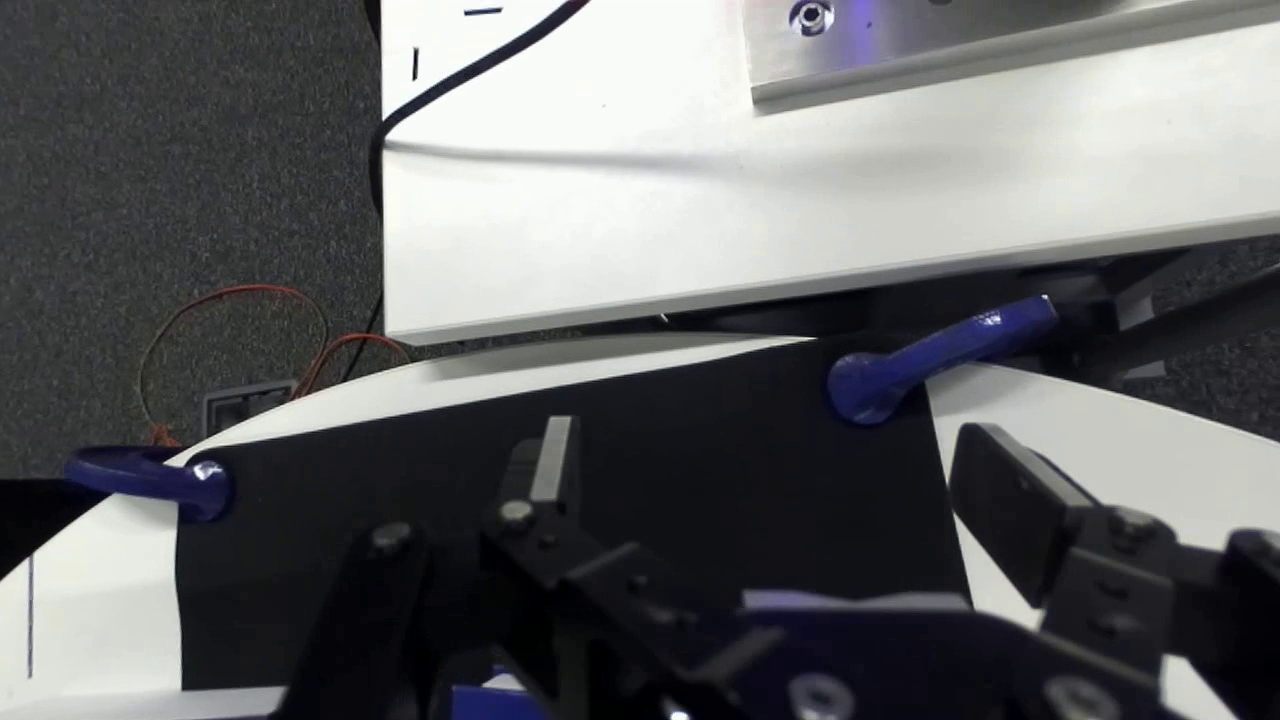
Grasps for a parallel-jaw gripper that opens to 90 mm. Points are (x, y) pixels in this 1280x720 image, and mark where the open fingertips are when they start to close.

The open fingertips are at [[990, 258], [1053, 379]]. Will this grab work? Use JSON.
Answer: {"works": false, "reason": "blocked"}

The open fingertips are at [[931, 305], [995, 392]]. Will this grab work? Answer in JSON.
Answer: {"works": true}

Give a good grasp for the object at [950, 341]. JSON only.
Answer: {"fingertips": [[911, 317], [964, 397]]}

